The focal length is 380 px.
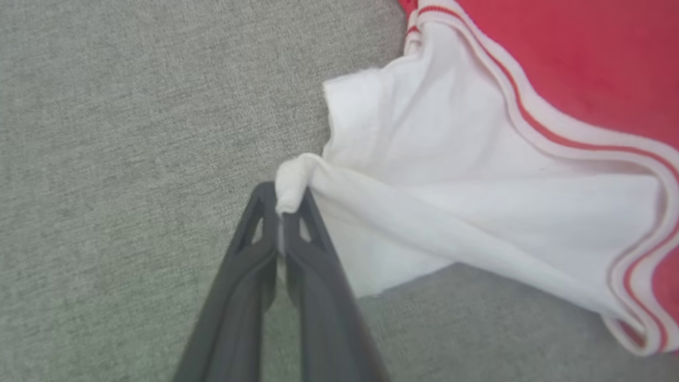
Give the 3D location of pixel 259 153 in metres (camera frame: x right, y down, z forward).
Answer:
(-0.030, -0.014, 0.138)

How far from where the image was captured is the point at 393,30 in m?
0.16

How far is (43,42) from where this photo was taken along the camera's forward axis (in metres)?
0.15

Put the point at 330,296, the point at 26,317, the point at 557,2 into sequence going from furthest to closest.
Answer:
1. the point at 557,2
2. the point at 26,317
3. the point at 330,296

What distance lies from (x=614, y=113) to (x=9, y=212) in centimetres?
22.4

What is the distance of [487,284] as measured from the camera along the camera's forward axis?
0.14 m

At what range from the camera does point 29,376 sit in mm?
112

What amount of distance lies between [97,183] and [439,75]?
12.9 cm

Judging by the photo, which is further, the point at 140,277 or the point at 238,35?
the point at 238,35

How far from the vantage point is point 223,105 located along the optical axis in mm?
142

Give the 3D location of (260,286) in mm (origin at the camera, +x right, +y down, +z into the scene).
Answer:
(-16, 19, 75)

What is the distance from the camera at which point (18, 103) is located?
0.450ft

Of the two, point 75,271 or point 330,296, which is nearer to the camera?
point 330,296

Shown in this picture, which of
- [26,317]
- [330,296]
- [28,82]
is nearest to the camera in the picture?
[330,296]

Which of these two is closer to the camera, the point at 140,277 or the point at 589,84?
the point at 140,277

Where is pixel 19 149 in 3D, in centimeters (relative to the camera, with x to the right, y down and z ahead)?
(-12.4, -1.5, 13.1)

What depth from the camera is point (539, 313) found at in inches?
5.37

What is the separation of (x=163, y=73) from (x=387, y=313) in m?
0.12

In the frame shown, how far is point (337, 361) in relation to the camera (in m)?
0.06

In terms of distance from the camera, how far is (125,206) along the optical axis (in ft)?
0.42

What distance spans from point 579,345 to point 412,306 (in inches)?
2.27

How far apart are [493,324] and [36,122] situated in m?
0.18

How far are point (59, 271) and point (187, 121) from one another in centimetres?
6.9
